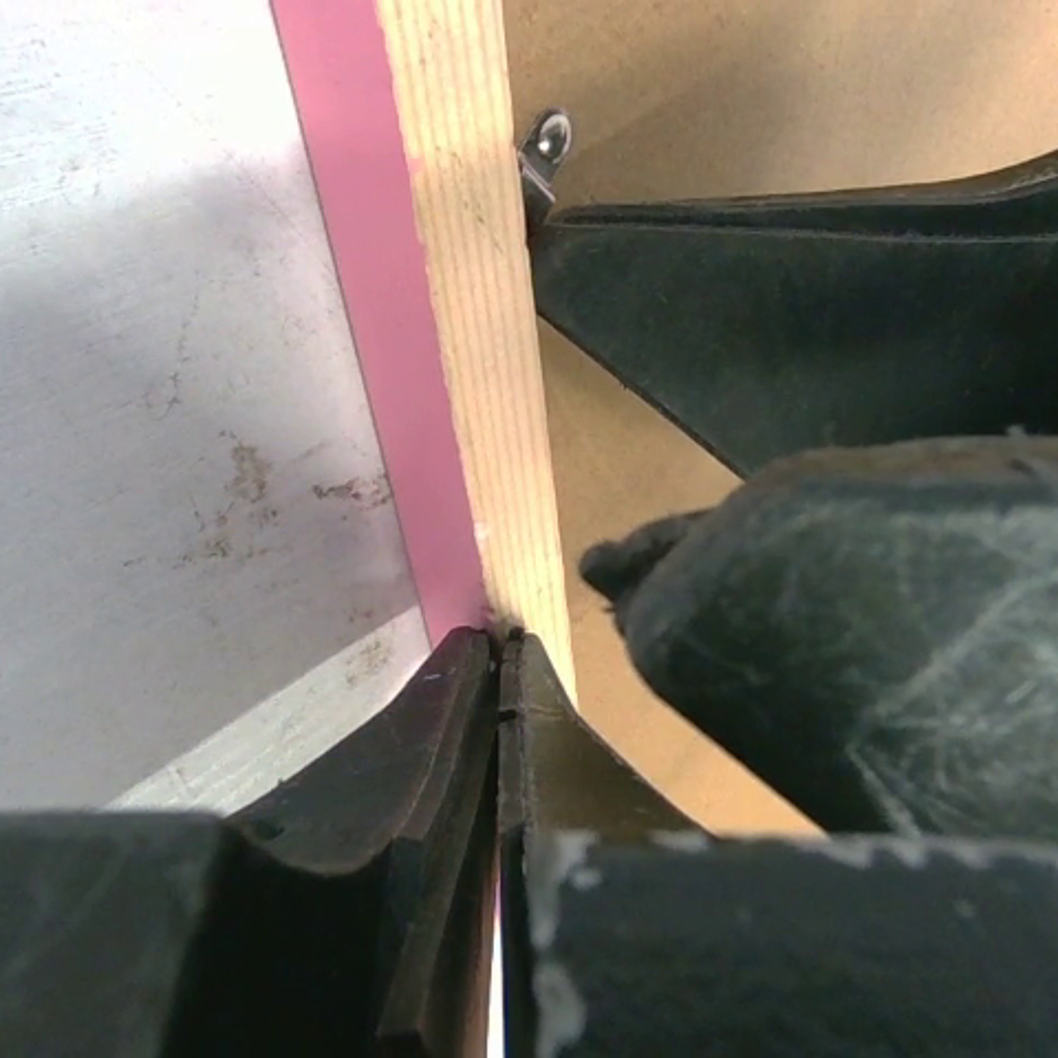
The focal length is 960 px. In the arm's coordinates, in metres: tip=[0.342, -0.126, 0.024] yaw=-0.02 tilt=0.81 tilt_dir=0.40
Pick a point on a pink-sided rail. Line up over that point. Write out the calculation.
Pink-sided rail: pixel (441, 556)
Going straight down, the gripper lands at: (428, 600)
Gap right in the image ≈ -0.004 m
Gap up in the image ≈ 0.015 m
Image right, in the arm's axes = (cos(yaw), sin(yaw)) = (cos(-0.02), sin(-0.02)) = (1.000, -0.020)
Image up, in the arm's axes = (-sin(yaw), cos(yaw)) = (0.020, 1.000)
Move = gap right * image right + gap up * image up = -0.004 * (1.000, -0.020) + 0.015 * (0.020, 1.000) = (-0.004, 0.015) m
Target = tip + move = (0.342, -0.126) + (-0.004, 0.015) = (0.338, -0.111) m
Length of the move = sqrt((-0.004)^2 + 0.015^2) = 0.016 m
Lined up to begin with (within 0.02 m)? 0.016 < 0.02, so yes
